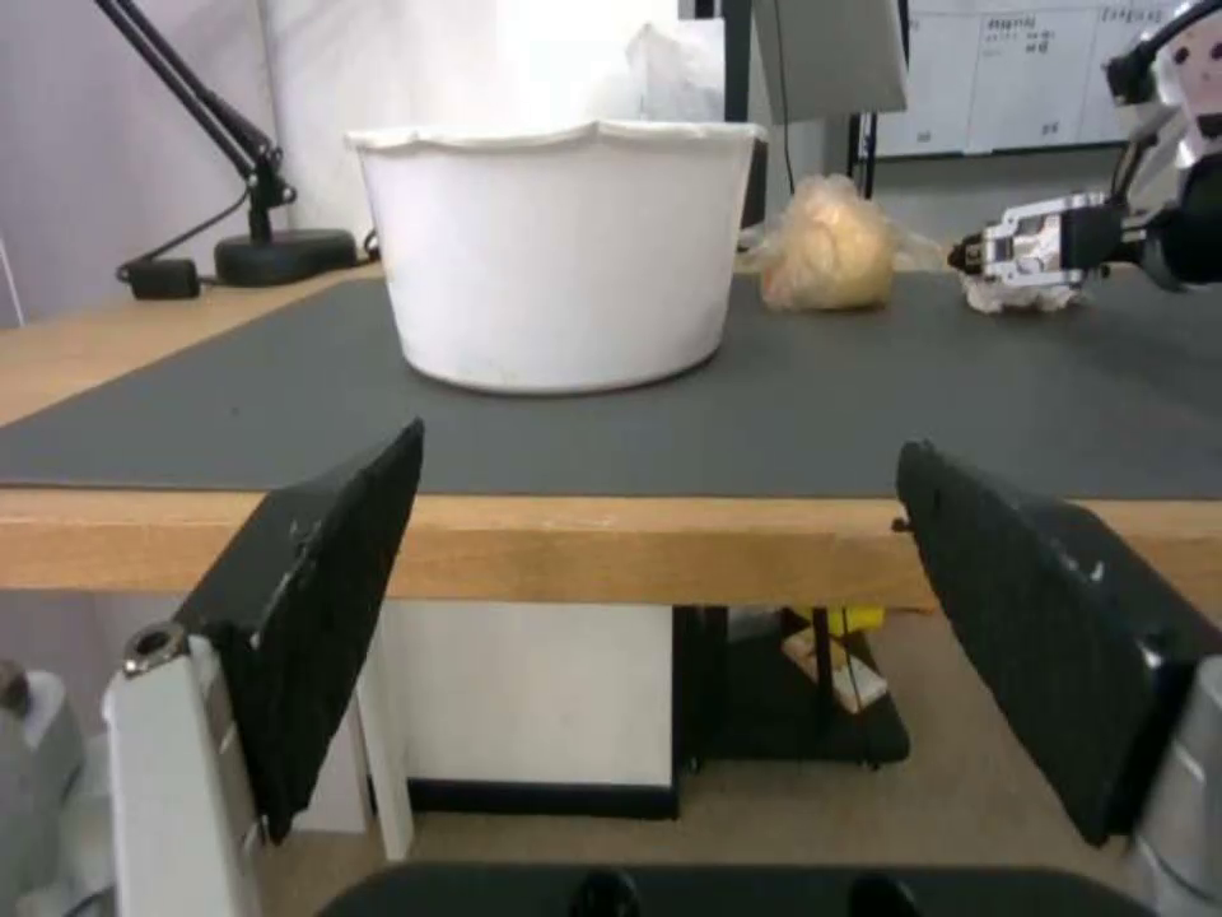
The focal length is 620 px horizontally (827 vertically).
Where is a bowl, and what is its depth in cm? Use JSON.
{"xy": [554, 254], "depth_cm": 27.8}
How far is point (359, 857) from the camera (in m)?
1.076
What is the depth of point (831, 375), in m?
0.328
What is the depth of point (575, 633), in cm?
103.8
